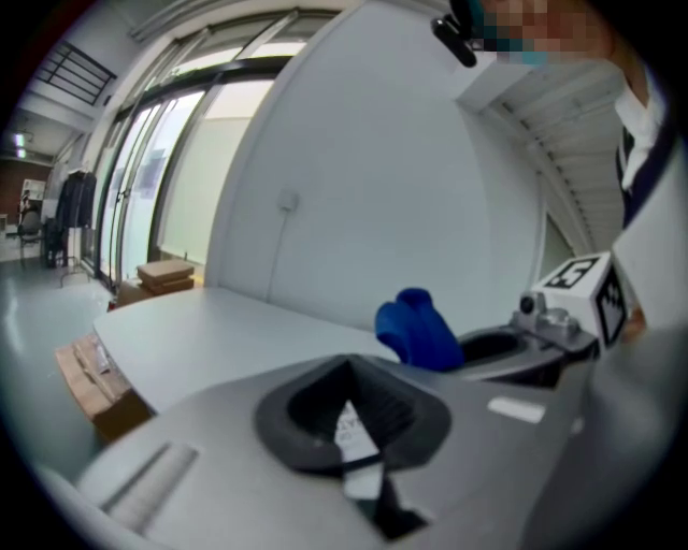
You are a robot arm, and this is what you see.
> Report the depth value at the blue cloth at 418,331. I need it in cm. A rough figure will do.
around 10 cm
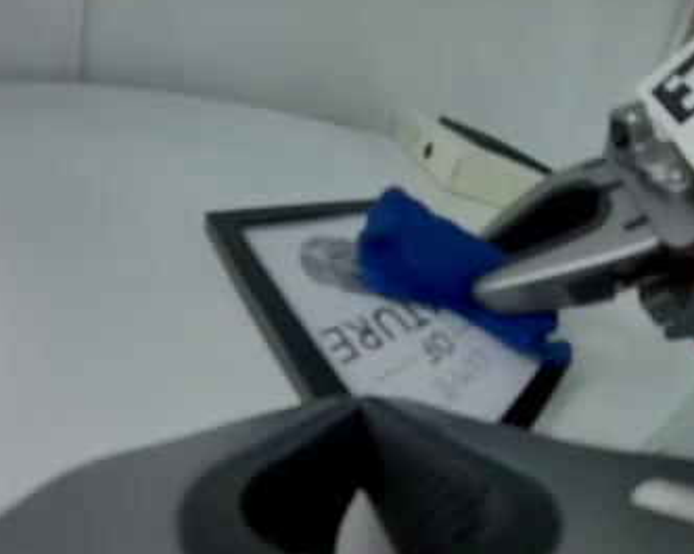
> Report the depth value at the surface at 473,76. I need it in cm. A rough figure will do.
around 64 cm
